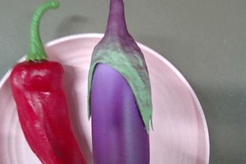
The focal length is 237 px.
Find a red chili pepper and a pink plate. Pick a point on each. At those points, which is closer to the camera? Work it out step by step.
Red chili pepper: pixel (47, 125), depth ≈ 18.9 cm
Pink plate: pixel (181, 135), depth ≈ 21.4 cm
Compare the depths: 18.9 < 21.4
Answer: red chili pepper
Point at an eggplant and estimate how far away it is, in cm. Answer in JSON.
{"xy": [118, 128], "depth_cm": 12.1}
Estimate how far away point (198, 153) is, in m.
0.20
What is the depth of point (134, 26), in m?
0.22
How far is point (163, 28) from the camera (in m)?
0.22
